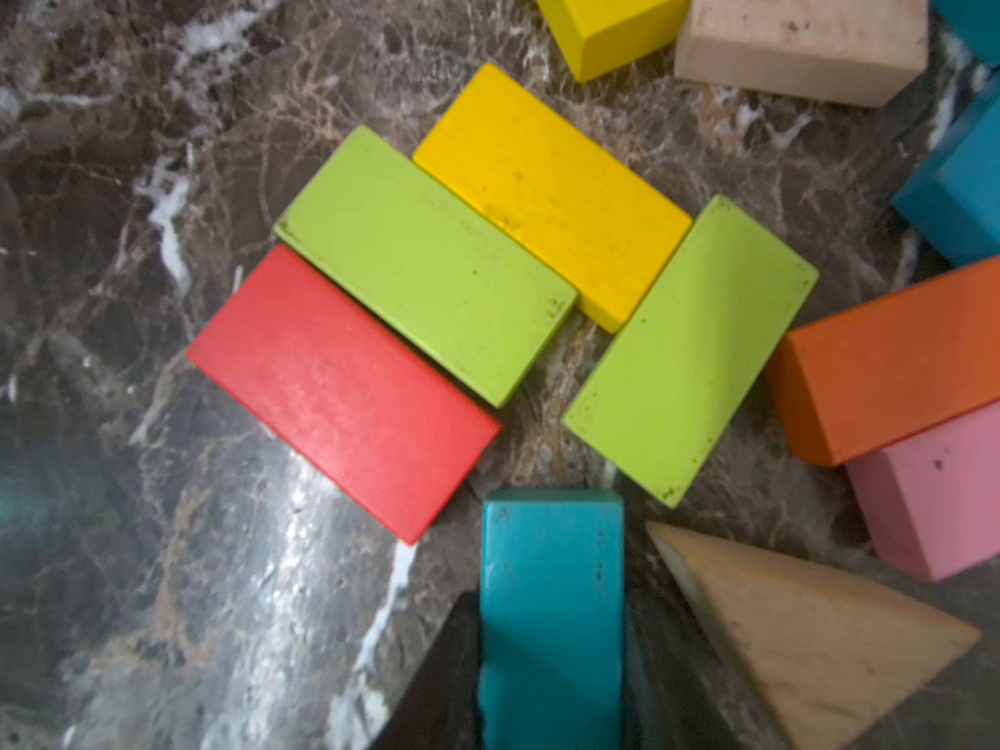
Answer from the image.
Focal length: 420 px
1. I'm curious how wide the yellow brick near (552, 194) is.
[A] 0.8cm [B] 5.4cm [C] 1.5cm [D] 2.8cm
[D]
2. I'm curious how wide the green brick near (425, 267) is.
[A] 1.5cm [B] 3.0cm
[B]
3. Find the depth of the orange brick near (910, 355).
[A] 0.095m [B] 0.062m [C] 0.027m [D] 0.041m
[A]
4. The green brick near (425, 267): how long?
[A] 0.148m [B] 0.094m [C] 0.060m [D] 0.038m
[C]
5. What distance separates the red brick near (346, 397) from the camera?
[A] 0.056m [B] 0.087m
[B]
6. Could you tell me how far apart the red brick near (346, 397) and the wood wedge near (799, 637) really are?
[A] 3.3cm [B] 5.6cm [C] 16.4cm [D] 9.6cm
[D]
